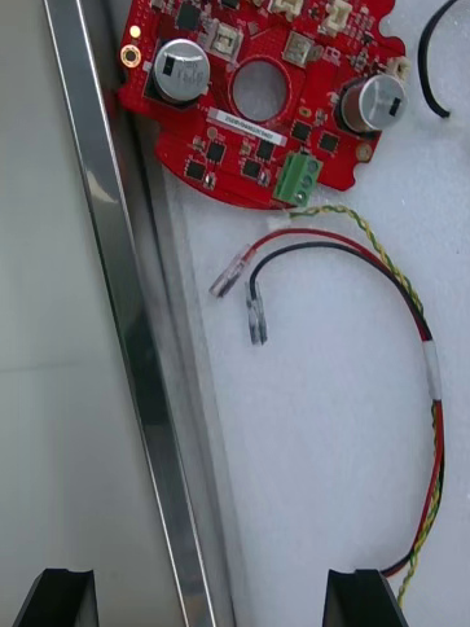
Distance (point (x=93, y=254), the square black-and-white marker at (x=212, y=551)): Can't see any square black-and-white marker.
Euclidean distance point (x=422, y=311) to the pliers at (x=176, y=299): Not visible.
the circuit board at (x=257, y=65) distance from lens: 16.7 cm.
